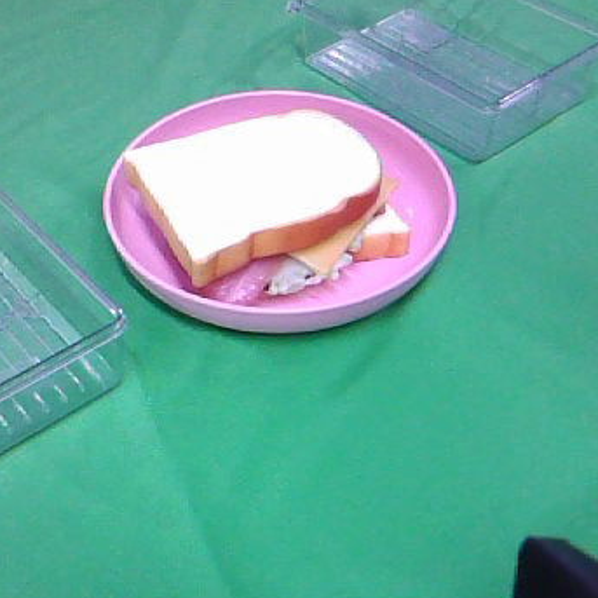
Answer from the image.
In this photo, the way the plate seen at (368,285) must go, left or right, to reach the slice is left.
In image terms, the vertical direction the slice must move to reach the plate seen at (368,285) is down.
